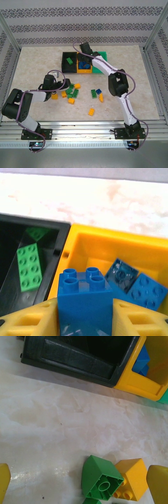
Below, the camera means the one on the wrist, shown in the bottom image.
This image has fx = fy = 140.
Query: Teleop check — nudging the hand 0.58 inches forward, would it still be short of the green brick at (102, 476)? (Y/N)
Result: Y
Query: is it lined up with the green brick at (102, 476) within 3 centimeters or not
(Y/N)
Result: N
